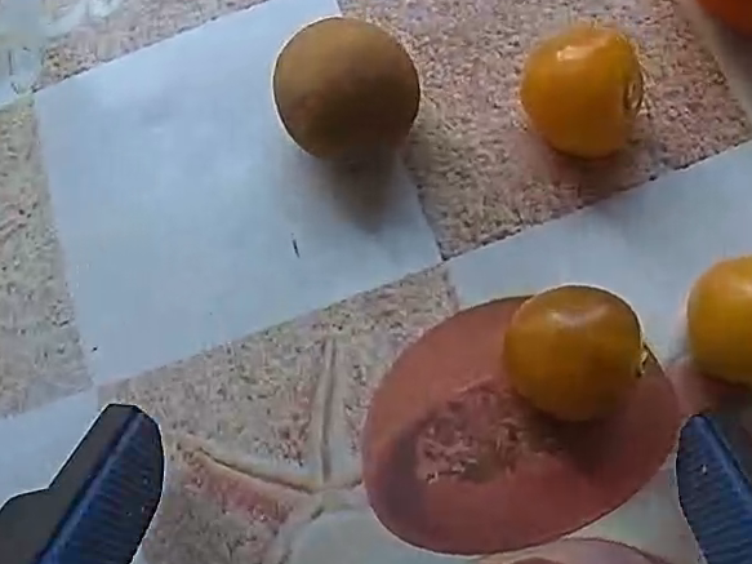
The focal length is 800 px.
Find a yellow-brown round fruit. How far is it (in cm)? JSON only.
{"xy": [572, 342], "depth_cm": 11.4}
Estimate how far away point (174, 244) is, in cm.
13.9
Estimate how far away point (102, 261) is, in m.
0.14
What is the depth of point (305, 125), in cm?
13.0
